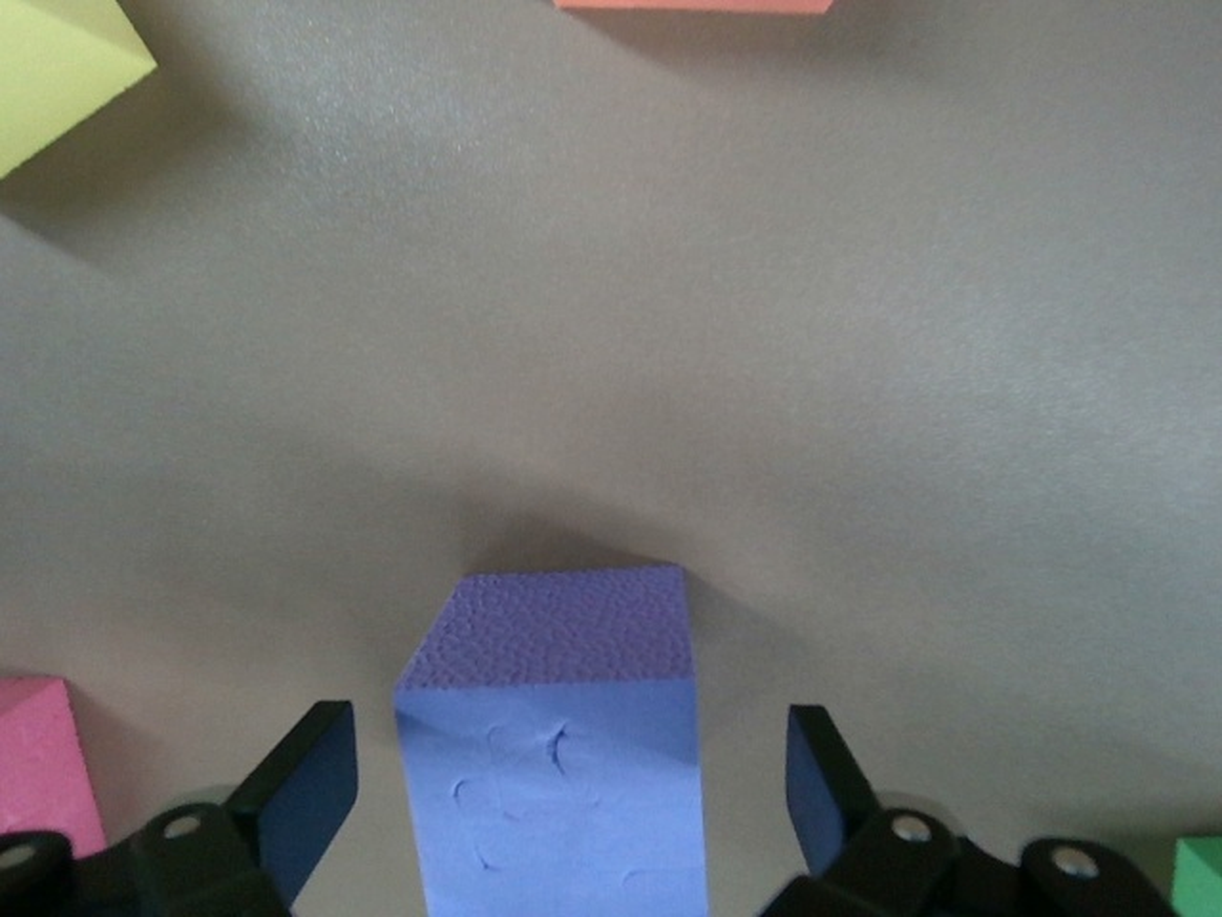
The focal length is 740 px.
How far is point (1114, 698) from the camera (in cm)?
20.4
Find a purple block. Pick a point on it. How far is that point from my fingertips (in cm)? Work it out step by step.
Where the fingertips would meet: at (570, 746), depth ≈ 16.4 cm
Purple block: at (545, 698), depth ≈ 14.4 cm
Ahead = object depth - fingertip depth = 14.4 - 16.4 = -2.0 cm
Right of the fingertips ≈ -0.4 cm
Down from the fingertips ≈ -1.7 cm
Straight-line distance = √(ahead² + right² + down²) = √((-2.0)² + (-0.4)² + (-1.7)²) = 2.7 cm
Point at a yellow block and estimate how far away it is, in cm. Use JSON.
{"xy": [69, 52], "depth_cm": 15.7}
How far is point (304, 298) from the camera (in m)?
0.19
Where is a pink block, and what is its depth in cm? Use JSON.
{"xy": [44, 778], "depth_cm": 20.7}
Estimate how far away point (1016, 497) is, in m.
0.19
